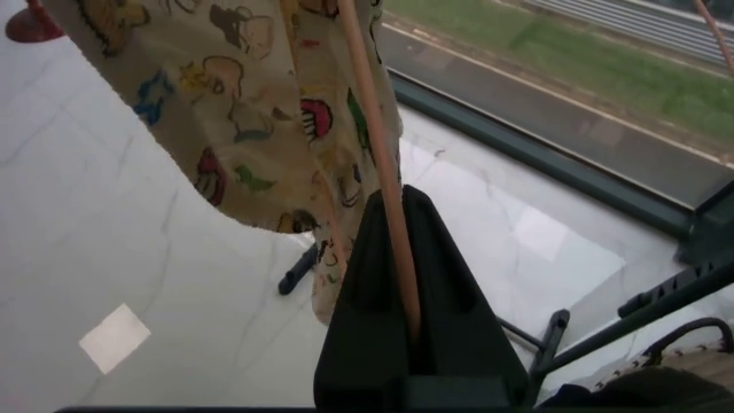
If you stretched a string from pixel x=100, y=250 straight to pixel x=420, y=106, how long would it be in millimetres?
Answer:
1309
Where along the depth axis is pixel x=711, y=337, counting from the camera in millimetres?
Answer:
611
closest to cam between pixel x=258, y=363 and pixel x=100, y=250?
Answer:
pixel x=258, y=363
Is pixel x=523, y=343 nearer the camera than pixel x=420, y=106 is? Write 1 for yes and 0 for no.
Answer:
1
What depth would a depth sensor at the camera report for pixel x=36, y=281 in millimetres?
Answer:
1189
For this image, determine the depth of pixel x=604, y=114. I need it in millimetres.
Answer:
1184
